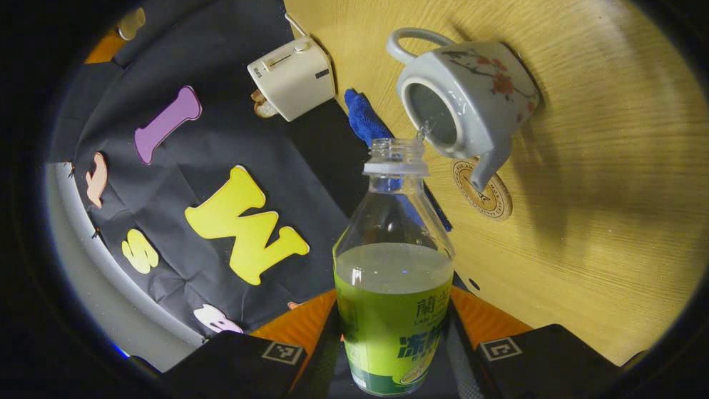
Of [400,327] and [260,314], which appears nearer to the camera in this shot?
[400,327]

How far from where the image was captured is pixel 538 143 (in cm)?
12.9

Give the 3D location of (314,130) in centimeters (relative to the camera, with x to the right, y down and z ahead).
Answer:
(-11.3, -20.6, 57.4)

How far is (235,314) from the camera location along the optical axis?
673 mm

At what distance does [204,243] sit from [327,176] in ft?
1.581

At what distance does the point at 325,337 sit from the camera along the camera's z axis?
0.088 meters

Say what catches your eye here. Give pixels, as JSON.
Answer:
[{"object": "clear water bottle", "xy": [392, 290]}, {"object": "open white teapot", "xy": [474, 102]}, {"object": "round coaster", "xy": [492, 198]}]

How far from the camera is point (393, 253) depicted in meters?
0.093

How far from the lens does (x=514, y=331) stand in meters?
0.065

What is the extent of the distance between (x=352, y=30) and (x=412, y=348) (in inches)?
17.34

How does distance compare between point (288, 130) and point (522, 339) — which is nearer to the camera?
point (522, 339)

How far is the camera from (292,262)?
631 millimetres

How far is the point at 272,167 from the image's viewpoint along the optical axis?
1.897ft

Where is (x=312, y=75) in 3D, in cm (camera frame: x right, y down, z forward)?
(-10.4, -30.5, 42.1)

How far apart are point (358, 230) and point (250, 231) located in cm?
59.6

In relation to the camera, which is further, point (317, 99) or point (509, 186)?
point (317, 99)

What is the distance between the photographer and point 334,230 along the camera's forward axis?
0.615 m

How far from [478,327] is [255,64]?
58.2cm
